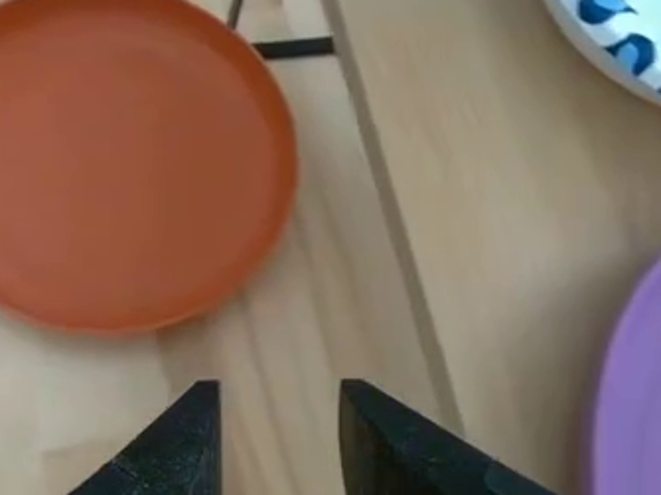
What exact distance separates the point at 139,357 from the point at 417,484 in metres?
0.26

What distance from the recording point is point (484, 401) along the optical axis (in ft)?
0.66

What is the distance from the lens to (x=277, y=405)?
327mm

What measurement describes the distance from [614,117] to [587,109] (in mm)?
11

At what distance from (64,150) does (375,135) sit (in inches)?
7.42

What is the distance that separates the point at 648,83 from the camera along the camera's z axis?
21.1 centimetres

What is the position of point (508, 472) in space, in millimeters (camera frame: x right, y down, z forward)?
(20, 26, 75)

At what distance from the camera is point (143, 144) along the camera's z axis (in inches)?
13.54

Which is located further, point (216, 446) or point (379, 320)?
point (379, 320)

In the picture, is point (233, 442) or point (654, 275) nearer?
point (654, 275)

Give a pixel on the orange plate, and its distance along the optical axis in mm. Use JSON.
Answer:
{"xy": [103, 154], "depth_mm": 336}

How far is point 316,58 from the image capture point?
0.41 metres

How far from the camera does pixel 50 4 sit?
13.36 inches

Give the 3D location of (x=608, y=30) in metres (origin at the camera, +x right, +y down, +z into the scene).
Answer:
(0.079, -0.063, 0.207)

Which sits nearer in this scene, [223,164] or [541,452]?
[541,452]

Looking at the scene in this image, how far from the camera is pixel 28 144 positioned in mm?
324

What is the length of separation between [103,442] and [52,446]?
0.02m

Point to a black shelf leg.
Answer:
[271, 46]

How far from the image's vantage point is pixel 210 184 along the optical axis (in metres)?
0.35
